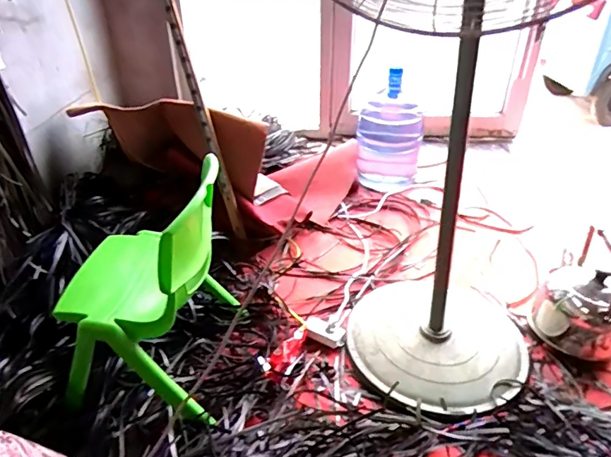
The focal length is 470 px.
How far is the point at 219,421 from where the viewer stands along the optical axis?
3.386ft

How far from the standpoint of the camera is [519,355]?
1.17 m

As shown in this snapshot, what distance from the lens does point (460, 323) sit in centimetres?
124.1

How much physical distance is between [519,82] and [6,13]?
205.1 centimetres

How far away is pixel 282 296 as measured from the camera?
1420 mm

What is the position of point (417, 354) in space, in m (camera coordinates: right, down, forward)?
(0.267, 0.302, 1.148)

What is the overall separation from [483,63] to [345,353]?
154.2 centimetres

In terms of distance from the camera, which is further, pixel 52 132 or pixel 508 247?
pixel 52 132

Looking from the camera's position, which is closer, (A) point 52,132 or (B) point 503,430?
(B) point 503,430

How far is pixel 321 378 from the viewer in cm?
116.0

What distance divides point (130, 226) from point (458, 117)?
105.3 cm

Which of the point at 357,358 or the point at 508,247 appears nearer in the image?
the point at 357,358

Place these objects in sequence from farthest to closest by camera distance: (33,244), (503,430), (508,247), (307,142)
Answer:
(307,142), (508,247), (33,244), (503,430)

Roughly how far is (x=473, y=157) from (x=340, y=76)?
70.6 centimetres

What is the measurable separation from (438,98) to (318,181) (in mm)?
565

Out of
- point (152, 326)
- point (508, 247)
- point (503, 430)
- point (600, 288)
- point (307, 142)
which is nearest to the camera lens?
point (152, 326)

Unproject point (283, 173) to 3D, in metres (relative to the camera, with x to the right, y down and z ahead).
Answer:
(-0.089, -0.222, 1.914)

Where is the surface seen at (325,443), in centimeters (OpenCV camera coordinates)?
(4.1, 45.4, 100.2)

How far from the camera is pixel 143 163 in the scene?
69.77 inches

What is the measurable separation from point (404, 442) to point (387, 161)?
1.22 metres

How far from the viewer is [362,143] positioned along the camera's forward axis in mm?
1935

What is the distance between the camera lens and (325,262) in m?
1.55

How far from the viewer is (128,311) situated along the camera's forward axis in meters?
0.99
